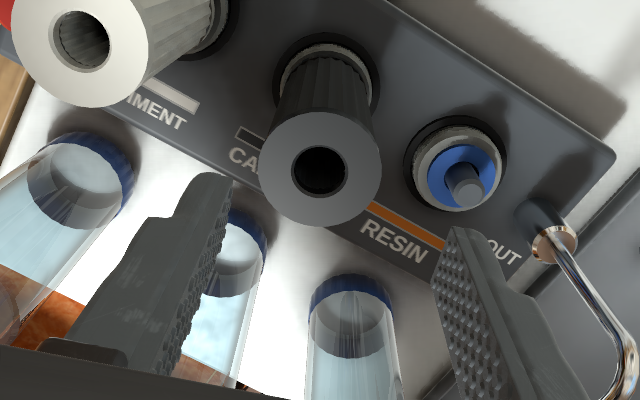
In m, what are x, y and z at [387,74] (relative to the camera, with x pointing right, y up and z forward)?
(0.036, 0.067, 0.286)

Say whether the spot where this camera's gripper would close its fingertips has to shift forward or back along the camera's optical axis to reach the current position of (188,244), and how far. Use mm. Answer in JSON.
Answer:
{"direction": "back", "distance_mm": 40}

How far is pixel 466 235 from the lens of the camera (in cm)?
14.6

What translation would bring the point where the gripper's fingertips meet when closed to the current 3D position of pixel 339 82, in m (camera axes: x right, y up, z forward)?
(0.003, 0.056, 0.065)

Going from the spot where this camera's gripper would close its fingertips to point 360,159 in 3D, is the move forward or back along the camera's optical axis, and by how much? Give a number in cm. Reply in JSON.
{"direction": "forward", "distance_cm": 2.7}

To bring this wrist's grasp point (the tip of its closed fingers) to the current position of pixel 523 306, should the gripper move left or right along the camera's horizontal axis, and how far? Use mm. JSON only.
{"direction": "right", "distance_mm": 40}

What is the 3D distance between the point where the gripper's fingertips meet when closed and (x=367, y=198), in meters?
0.036

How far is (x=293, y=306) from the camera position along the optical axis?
0.390m

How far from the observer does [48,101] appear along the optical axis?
329mm

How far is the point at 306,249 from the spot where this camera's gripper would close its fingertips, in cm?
21.9

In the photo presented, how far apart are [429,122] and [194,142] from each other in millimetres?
133

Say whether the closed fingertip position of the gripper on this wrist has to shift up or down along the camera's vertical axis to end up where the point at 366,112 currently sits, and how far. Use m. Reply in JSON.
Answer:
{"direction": "up", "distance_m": 0.044}

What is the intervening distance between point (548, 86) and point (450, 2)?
3.06 inches

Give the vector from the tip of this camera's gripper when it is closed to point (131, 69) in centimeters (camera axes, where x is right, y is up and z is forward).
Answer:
(-6.4, 5.0, 1.6)

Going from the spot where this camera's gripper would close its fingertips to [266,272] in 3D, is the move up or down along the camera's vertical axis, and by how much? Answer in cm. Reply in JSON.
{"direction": "down", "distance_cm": 4.2}

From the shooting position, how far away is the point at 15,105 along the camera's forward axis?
0.332 m

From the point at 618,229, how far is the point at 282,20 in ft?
0.831

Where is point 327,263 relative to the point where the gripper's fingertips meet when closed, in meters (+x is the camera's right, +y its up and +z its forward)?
(0.001, -0.035, 0.221)

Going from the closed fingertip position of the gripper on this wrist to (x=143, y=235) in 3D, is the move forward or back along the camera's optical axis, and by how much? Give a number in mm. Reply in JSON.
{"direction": "back", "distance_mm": 42}

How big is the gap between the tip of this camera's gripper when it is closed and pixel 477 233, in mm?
39
